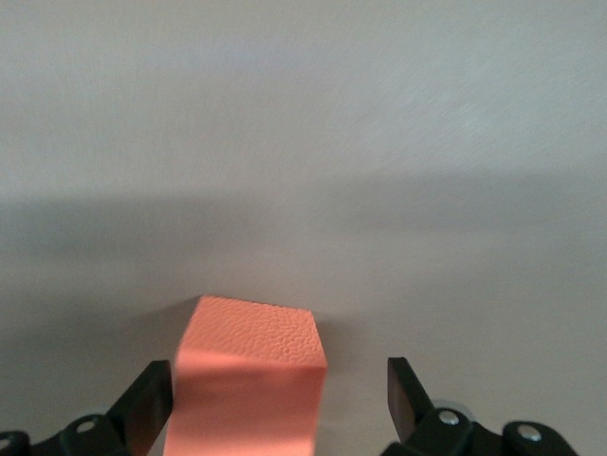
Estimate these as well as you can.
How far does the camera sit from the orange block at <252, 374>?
14.8cm

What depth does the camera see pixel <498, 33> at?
18.3cm

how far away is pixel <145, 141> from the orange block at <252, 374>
12.1cm

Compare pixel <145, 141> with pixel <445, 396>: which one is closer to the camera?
Pixel <145, 141>

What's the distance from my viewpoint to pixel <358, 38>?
17.9cm

